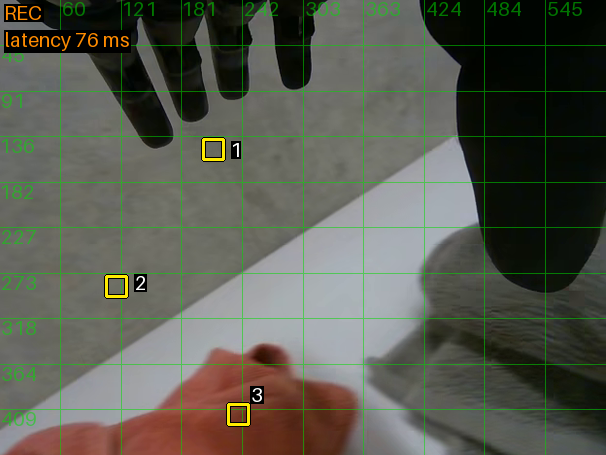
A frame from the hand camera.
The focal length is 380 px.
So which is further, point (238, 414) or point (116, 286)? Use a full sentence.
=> Ranking point (238, 414) and point (116, 286) by depth, the farther comes out as point (116, 286).
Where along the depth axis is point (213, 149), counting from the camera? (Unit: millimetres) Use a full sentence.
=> Looking through the camera, point (213, 149) is about 667 millimeters away.
